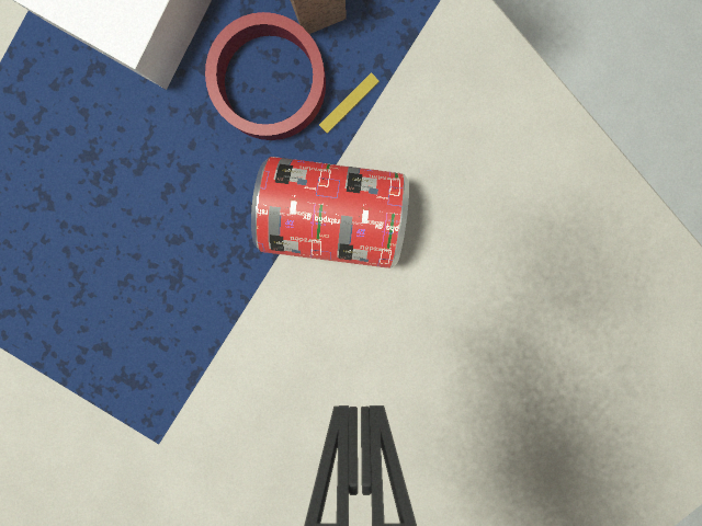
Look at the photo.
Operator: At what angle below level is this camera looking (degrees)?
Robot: 84
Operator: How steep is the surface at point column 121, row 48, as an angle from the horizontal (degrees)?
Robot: 0
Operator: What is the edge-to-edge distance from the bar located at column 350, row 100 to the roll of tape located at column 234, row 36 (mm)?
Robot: 7
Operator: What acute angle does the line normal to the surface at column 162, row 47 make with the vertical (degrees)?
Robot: 90
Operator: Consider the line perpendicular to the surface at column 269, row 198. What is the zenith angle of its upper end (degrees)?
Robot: 7
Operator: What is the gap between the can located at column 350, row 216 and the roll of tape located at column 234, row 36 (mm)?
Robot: 20
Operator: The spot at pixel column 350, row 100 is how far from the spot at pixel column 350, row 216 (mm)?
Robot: 119
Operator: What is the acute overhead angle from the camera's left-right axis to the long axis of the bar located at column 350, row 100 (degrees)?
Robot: 44
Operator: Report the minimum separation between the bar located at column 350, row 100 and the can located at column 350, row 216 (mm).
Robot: 37
